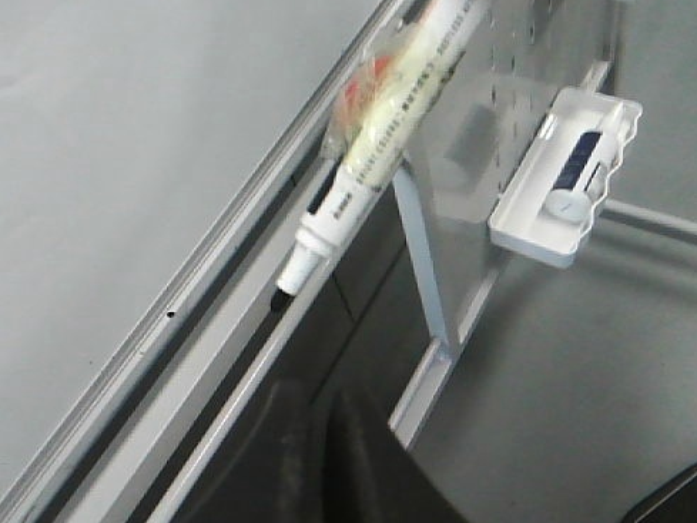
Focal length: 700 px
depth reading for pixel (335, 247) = 20 cm
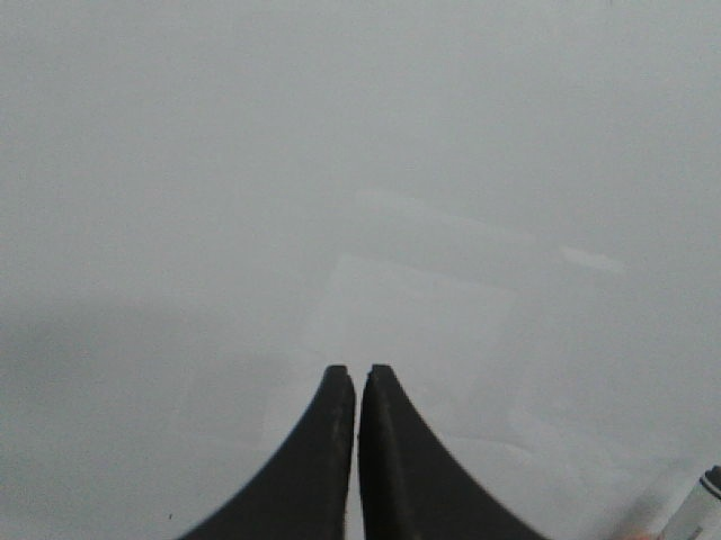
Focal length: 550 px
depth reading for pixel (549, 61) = 18 cm
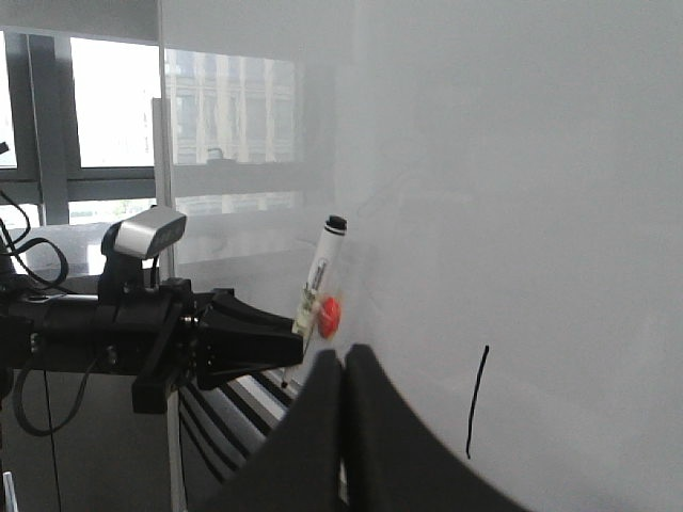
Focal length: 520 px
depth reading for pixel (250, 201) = 57 cm
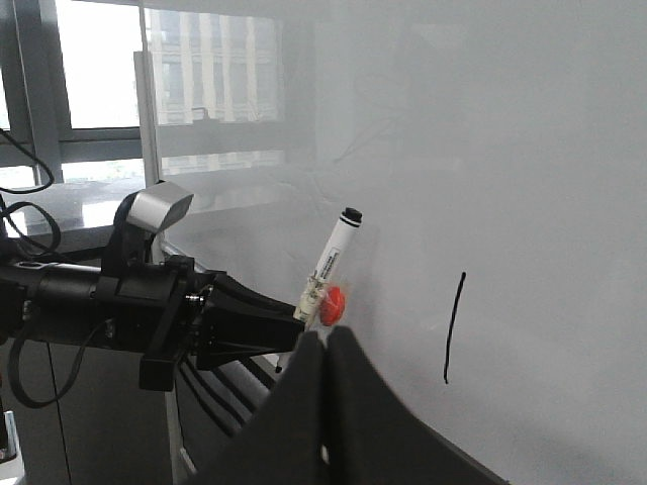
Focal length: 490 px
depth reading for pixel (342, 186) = 39 cm
